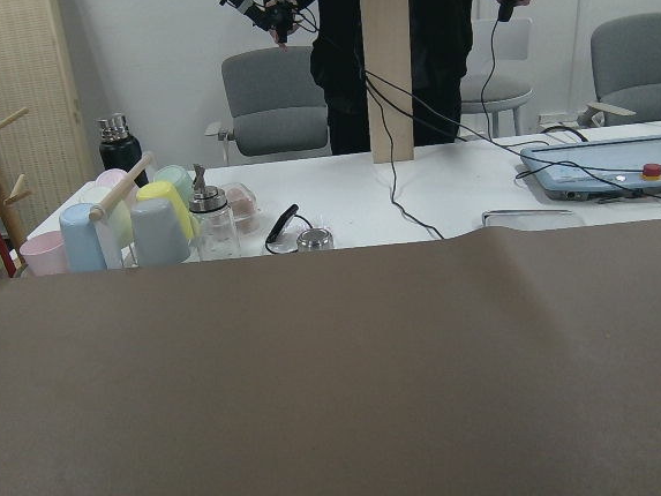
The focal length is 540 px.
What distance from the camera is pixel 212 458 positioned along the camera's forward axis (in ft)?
1.32

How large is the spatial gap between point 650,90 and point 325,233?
1.74 metres

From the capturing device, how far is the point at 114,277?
672mm

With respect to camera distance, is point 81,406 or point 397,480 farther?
point 81,406

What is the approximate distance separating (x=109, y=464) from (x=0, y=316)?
0.31 meters

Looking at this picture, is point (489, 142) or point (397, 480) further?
point (489, 142)

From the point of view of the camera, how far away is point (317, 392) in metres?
0.45

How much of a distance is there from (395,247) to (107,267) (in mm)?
388

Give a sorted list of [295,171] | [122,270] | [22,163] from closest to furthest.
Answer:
1. [122,270]
2. [295,171]
3. [22,163]

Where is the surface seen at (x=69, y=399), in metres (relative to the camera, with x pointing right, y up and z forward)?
(-0.236, -0.137, 0.476)

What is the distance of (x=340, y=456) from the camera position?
39.1 cm

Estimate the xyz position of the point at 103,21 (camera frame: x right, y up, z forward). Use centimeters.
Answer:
(-95.7, 95.5, 224.9)

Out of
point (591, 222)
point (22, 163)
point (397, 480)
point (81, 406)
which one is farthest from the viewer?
point (22, 163)

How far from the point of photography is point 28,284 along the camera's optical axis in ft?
2.22

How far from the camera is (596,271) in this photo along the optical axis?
0.57 metres

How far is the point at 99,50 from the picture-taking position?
2.30m

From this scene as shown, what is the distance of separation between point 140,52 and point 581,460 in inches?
94.45

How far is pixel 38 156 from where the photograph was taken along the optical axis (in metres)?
2.20

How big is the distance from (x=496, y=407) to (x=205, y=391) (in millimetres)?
244

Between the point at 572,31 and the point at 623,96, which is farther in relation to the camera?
the point at 572,31

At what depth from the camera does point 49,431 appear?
0.44 m

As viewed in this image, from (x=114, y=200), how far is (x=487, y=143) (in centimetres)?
88.8

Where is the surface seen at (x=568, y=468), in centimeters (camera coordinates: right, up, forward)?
(16.1, -15.0, 36.4)
